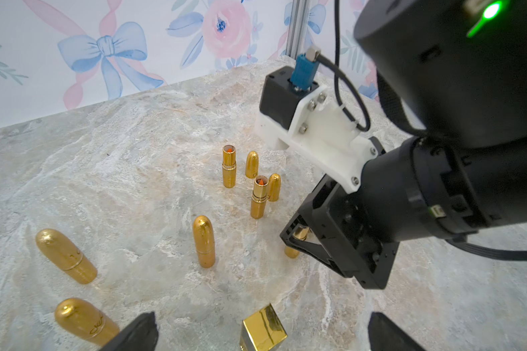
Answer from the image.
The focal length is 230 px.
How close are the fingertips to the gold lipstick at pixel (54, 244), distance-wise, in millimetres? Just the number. 190
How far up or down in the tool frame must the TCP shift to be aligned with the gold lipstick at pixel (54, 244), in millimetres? down 28
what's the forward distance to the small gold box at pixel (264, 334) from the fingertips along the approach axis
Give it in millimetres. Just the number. 30
